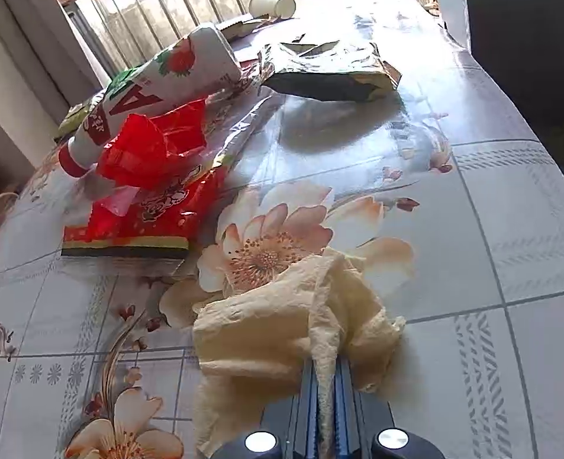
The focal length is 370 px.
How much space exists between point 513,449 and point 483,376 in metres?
0.027

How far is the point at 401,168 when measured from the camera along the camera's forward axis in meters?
0.177

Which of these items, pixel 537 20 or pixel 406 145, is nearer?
pixel 406 145

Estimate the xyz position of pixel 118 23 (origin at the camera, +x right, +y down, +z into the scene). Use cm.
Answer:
(-109.6, -138.0, 193.2)

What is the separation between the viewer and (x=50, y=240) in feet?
0.940

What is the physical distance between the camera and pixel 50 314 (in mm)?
215

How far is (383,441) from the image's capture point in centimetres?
6.6

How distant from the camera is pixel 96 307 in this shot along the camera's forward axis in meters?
0.198

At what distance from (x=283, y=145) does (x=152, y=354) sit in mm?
148

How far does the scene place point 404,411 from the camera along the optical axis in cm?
10.1

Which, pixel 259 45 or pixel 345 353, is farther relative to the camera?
pixel 259 45

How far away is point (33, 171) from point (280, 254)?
1240mm

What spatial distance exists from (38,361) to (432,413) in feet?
0.765

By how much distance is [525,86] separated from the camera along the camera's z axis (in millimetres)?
743

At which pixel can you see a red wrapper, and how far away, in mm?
[149,199], 217 mm

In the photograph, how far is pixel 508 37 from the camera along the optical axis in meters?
0.657

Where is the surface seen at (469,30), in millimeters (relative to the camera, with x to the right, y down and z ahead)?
(418, -492, 681)
